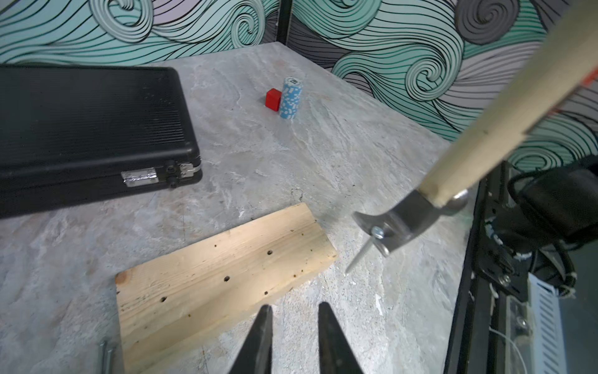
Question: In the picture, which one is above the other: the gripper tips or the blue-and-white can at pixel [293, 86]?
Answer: the blue-and-white can at pixel [293, 86]

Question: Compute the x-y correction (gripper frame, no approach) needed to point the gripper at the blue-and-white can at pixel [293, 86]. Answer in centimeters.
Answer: 0.3 centimeters to the left; 7.3 centimeters up

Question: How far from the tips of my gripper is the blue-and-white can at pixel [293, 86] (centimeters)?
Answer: 40.7 centimeters

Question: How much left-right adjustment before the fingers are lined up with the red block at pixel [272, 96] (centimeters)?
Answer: 4.9 centimeters to the left

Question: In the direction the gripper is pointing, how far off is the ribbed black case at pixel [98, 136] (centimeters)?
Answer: 18.3 centimeters

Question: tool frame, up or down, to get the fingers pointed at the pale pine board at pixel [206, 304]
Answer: down

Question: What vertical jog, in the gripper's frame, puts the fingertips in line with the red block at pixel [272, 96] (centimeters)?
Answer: 5.3 centimeters up

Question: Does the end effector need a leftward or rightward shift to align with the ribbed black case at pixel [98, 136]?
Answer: left

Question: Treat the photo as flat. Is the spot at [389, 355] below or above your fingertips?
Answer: below

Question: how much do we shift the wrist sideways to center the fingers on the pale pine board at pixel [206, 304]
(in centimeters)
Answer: 7.8 centimeters to the left

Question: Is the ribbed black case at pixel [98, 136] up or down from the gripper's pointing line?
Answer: up

